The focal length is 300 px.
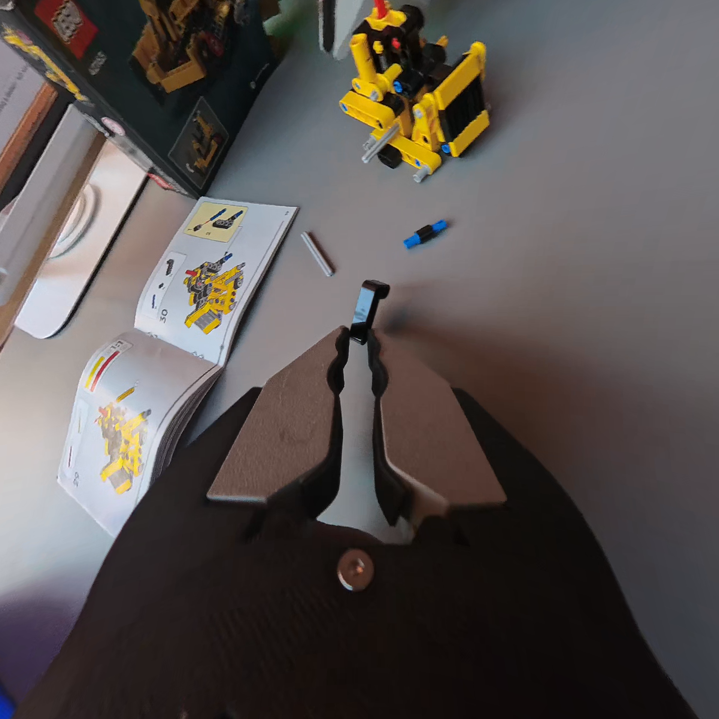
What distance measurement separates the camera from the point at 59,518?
20.5 centimetres

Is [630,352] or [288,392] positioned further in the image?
[630,352]

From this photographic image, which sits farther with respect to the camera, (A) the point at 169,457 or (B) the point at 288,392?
(A) the point at 169,457

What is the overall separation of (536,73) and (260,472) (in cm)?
24.8

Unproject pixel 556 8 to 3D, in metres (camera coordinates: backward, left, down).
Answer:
(-0.179, -0.117, -0.208)

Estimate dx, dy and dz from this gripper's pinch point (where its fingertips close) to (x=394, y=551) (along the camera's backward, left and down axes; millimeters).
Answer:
(100, -6, 48)

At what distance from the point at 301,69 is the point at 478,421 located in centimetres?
31.7

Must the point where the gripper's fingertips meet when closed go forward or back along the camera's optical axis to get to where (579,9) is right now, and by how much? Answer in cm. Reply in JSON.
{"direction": "forward", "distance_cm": 2.1}

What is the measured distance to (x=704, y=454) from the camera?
0.11 m

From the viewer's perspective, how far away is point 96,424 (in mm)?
196

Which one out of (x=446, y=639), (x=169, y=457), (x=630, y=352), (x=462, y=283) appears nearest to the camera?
(x=446, y=639)

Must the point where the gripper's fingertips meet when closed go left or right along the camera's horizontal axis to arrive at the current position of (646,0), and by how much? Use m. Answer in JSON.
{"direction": "right", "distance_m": 0.153}

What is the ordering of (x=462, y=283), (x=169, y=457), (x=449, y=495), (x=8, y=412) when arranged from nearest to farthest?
(x=449, y=495) → (x=462, y=283) → (x=169, y=457) → (x=8, y=412)

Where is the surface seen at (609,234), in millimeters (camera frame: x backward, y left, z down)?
(-136, -113, -56)

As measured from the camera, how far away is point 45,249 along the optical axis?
20.1cm

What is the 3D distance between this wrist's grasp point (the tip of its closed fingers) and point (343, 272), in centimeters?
4.8

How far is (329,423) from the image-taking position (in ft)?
0.27

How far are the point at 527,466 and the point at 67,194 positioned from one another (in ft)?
1.00

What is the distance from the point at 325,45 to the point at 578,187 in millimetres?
180

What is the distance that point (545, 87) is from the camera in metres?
0.17

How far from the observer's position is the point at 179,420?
0.17m

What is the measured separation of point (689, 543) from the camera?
102mm

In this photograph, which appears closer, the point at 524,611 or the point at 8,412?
the point at 524,611

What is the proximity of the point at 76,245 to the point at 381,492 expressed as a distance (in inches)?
14.94

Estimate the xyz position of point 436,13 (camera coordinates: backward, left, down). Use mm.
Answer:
(-213, -54, -244)

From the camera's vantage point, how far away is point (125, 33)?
170 millimetres

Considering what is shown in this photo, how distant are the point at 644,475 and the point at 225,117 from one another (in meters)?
0.34
